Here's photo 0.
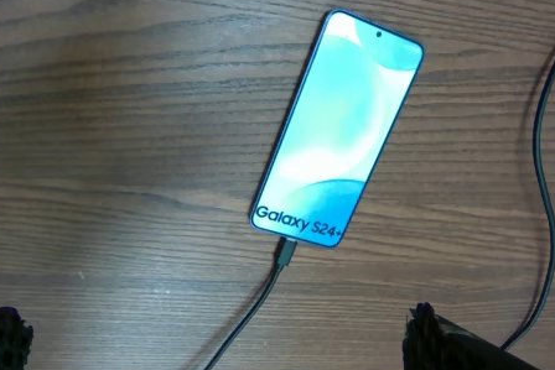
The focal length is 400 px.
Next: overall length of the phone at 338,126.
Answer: 6.3 inches.
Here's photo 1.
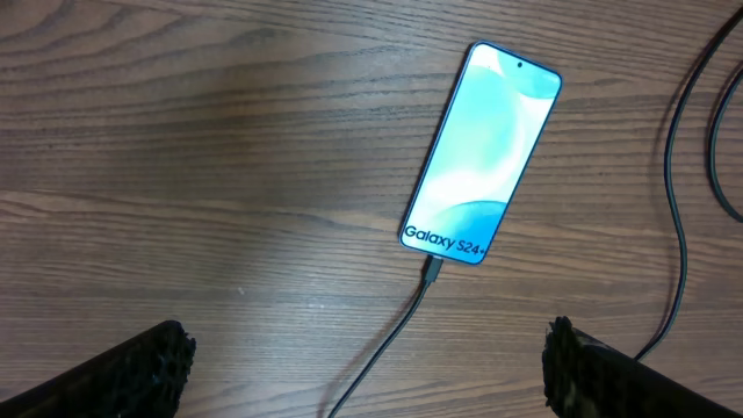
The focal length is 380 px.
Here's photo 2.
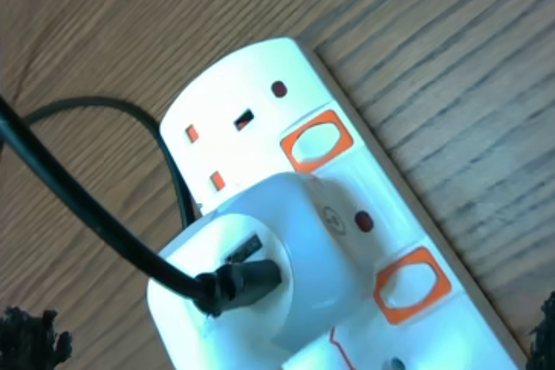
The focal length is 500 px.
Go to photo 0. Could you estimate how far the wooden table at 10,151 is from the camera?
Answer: 10.5 inches.
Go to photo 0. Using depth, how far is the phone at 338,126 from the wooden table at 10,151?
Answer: 8.9 inches.
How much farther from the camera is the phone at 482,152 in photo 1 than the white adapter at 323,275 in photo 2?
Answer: 6.2 inches.
